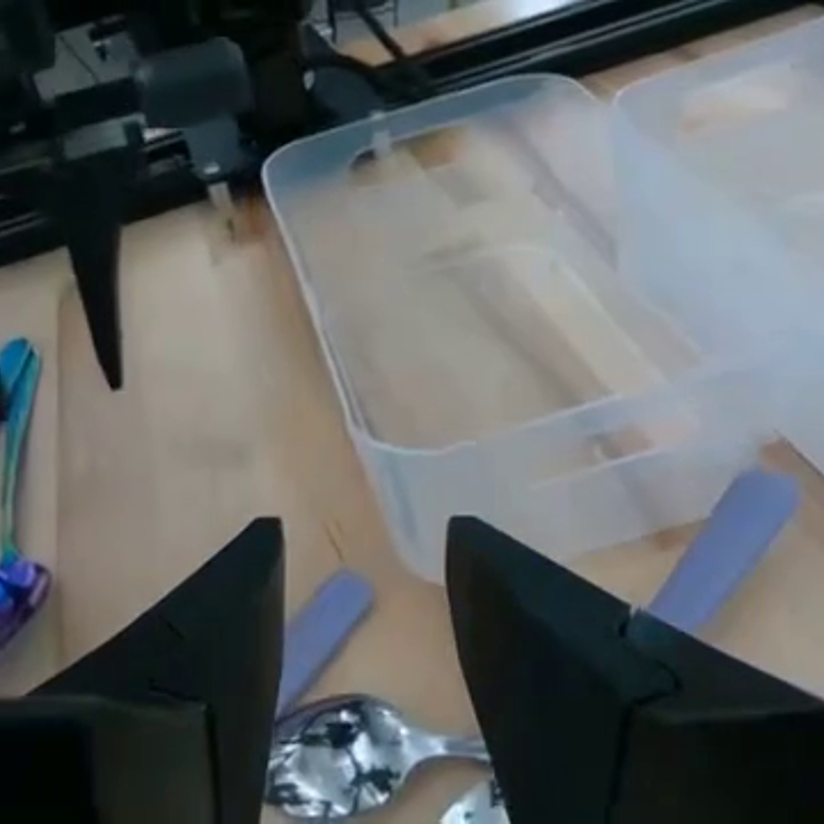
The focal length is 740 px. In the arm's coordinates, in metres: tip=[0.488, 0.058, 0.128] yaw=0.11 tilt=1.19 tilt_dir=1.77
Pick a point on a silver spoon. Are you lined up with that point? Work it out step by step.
Silver spoon: at (349, 751)
Where the gripper would land if lowered vertically: below the image
Error right in the image ≈ -0.027 m
Error up in the image ≈ 0.026 m
Image right, in the arm's axes = (cos(yaw), sin(yaw)) = (cos(0.11), sin(0.11)) = (0.994, 0.110)
Image up, in the arm's axes = (-sin(yaw), cos(yaw)) = (-0.110, 0.994)
Move = error right × image right + error up × image up = -0.027 × (0.994, 0.110) + 0.026 × (-0.110, 0.994) = (-0.030, 0.023) m
Goal = tip + move = (0.488, 0.058) + (-0.030, 0.023) = (0.458, 0.081) m
Distance to move = √((-0.030)² + 0.023²) = 0.038 m
Lined up (within 0.02 m)? 0.038 ≥ 0.02, so no
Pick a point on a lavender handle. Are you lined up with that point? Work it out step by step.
Lavender handle: at (761, 495)
Where the gripper would land if lowered vertically: below the image
Error right in the image ≈ 0.109 m
Error up in the image ≈ 0.084 m
Image right, in the arm's axes = (cos(yaw), sin(yaw)) = (cos(0.11), sin(0.11)) = (0.994, 0.110)
Image up, in the arm's axes = (-sin(yaw), cos(yaw)) = (-0.110, 0.994)
Move = error right × image right + error up × image up = 0.109 × (0.994, 0.110) + 0.084 × (-0.110, 0.994) = (0.099, 0.095) m
Goal = tip + move = (0.488, 0.058) + (0.099, 0.095) = (0.587, 0.153) m
Distance to move = √(0.099² + 0.095²) = 0.137 m
Lined up (within 0.02 m)? 0.137 ≥ 0.02, so no
